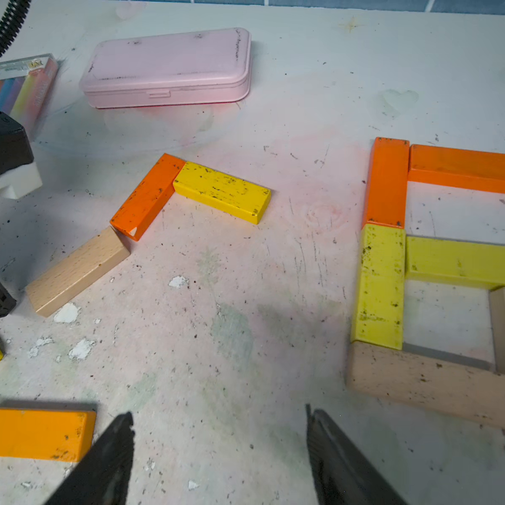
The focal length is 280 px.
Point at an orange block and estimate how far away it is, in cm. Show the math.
Position in the image: (494, 172)
Endpoints: (471, 189), (475, 151)
Size in pixels = √((475 − 471)² + (189 − 151)²) = 38 px
True size ≈ 3.1 cm
Depth = focal length × true size ÷ size in pixels = 280 × 3.1 ÷ 38 = 22.8 cm
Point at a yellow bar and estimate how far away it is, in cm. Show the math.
Position in the image: (379, 304)
Endpoints: (376, 344), (388, 226)
Size in pixels = √((388 − 376)² + (344 − 226)²) = 119 px
True size ≈ 8.7 cm
Depth = focal length × true size ÷ size in pixels = 280 × 8.7 ÷ 119 = 20.5 cm
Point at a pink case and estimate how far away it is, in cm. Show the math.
Position in the image: (194, 67)
Endpoints: (83, 75), (250, 63)
Size in pixels = √((250 − 83)² + (75 − 63)²) = 167 px
True size ≈ 19.9 cm
Depth = focal length × true size ÷ size in pixels = 280 × 19.9 ÷ 167 = 33.4 cm
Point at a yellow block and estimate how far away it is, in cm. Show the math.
Position in the image: (205, 184)
Endpoints: (178, 174), (265, 208)
Size in pixels = √((265 − 178)² + (208 − 174)²) = 93 px
True size ≈ 9.1 cm
Depth = focal length × true size ÷ size in pixels = 280 × 9.1 ÷ 93 = 27.4 cm
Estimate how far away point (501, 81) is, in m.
0.28
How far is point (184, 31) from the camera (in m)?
0.41
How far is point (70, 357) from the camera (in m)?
0.23
